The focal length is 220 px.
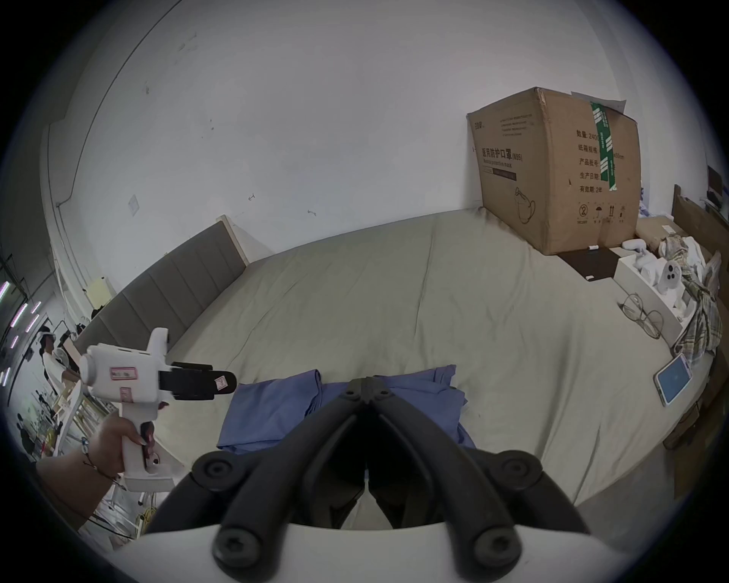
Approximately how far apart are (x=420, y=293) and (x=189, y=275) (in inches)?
43.47

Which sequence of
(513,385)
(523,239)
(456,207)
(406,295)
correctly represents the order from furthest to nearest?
(456,207) → (523,239) → (406,295) → (513,385)

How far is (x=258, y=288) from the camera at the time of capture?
0.89m

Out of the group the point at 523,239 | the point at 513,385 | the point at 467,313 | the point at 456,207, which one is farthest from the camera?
the point at 456,207

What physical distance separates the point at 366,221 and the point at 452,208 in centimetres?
47.4

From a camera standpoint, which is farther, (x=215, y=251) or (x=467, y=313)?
(x=215, y=251)

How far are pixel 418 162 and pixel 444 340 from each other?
92.3 centimetres

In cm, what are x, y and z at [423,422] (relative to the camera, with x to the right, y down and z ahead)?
(2.2, 4.8, 6.8)

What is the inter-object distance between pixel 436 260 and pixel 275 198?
38.37 inches

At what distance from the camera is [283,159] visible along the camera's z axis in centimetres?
97.3

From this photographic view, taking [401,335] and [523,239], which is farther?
[523,239]

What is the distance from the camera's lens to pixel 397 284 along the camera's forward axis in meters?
0.60

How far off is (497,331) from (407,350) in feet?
0.60

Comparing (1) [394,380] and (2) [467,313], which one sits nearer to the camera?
(1) [394,380]

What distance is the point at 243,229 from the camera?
1228mm

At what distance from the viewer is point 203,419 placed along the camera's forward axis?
36.4 cm

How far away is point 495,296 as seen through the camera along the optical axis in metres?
0.44

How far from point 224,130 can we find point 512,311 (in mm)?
1579

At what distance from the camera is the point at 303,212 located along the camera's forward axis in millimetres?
1142

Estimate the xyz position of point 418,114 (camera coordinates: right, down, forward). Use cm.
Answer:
(25.9, -85.2, 78.8)

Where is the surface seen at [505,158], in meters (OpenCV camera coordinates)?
(0.524, -0.493, 0.586)

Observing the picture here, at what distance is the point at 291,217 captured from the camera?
1166 mm

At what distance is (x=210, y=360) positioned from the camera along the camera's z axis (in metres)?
0.55
